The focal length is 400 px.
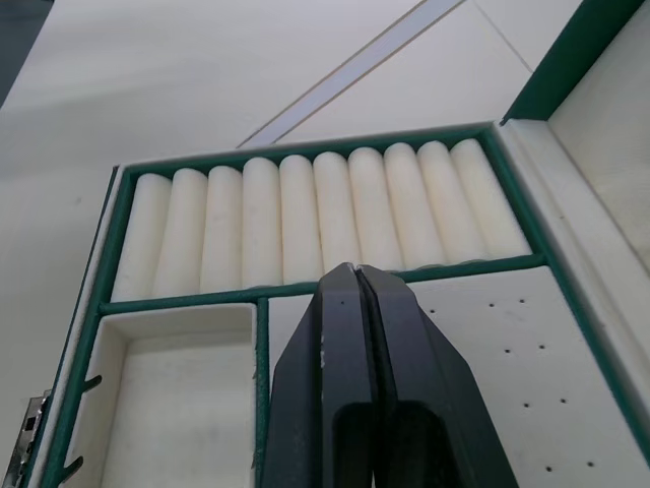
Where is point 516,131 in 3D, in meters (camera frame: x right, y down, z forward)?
(0.080, -0.046, 0.164)

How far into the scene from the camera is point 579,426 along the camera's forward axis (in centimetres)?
9.8

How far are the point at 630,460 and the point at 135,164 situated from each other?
186mm

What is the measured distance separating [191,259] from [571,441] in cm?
12.3

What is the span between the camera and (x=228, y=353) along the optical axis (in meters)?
0.127

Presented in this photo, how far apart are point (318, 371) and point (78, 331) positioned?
97mm

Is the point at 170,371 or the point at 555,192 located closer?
the point at 170,371

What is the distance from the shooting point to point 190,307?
12.7 cm

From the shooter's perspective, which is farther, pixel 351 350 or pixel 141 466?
pixel 141 466

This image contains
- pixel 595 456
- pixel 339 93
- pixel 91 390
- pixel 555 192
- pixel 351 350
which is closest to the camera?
pixel 351 350

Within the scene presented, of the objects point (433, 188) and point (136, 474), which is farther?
point (433, 188)

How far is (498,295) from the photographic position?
12.1 cm

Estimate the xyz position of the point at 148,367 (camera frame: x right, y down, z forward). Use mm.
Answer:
(-56, 40, 127)

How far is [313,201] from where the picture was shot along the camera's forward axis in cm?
15.0

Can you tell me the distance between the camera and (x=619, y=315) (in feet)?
0.388

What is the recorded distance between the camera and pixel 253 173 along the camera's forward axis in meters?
0.159

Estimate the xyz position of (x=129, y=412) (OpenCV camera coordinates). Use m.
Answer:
(-0.059, 0.052, 0.121)

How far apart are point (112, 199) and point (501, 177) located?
150 millimetres

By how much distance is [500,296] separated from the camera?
0.120 m

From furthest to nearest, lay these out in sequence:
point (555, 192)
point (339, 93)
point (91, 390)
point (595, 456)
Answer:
1. point (339, 93)
2. point (555, 192)
3. point (91, 390)
4. point (595, 456)

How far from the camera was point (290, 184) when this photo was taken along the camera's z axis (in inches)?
6.05

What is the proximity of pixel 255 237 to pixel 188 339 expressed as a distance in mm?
41

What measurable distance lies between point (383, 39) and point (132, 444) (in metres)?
0.323
